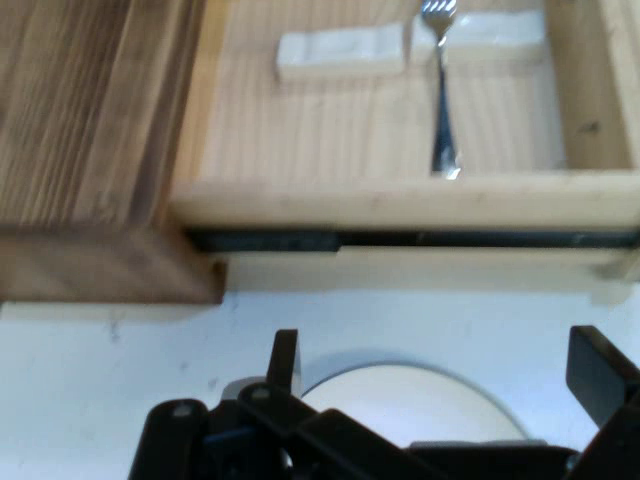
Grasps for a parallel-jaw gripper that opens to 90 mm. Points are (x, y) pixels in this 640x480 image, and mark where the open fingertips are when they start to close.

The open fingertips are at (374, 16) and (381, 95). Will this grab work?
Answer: Yes

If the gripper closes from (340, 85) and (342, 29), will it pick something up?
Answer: Yes

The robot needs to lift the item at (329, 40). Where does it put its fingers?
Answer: [[337, 25], [346, 90]]

